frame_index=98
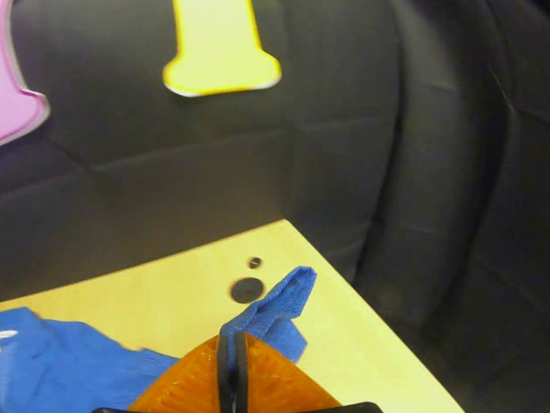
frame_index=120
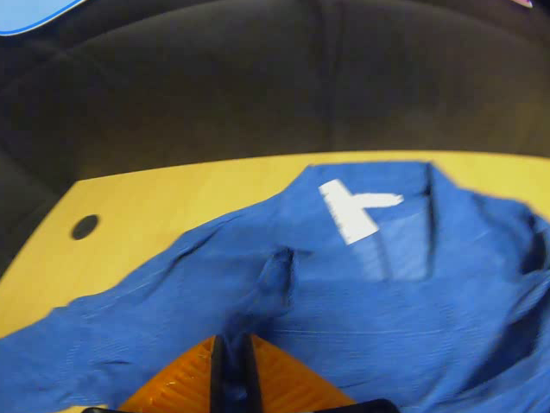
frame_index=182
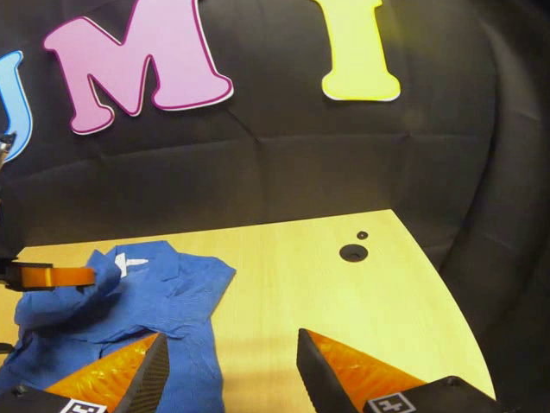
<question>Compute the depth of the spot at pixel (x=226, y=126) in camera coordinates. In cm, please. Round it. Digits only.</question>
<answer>52</answer>
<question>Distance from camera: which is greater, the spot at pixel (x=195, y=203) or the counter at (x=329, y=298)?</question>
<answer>spot at pixel (x=195, y=203)</answer>
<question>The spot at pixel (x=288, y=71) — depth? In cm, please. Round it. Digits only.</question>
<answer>45</answer>
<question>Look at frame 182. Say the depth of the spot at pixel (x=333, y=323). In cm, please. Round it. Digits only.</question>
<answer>38</answer>
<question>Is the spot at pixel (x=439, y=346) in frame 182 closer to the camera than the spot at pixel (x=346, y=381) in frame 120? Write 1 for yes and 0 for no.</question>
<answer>0</answer>
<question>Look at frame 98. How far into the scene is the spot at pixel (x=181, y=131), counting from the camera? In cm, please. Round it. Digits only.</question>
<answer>39</answer>
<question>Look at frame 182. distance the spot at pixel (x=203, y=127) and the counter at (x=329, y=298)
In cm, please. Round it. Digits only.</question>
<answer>43</answer>
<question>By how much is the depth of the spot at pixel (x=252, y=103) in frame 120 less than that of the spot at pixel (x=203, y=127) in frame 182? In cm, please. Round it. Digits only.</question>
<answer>15</answer>
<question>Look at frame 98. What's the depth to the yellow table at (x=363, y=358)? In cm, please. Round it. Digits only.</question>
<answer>29</answer>
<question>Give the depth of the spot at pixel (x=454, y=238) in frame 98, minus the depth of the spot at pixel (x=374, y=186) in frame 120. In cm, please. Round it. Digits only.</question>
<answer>30</answer>
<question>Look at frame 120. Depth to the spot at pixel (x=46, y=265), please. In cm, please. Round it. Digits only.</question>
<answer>30</answer>
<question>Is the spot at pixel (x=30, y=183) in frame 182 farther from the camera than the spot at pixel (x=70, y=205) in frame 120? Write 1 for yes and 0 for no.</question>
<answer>1</answer>
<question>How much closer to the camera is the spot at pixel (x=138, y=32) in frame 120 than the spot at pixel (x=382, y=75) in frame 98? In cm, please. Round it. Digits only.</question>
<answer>26</answer>
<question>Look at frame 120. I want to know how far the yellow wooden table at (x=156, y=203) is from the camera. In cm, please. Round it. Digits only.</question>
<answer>38</answer>
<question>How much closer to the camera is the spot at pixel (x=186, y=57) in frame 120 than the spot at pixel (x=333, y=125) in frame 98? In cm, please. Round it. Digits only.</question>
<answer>23</answer>
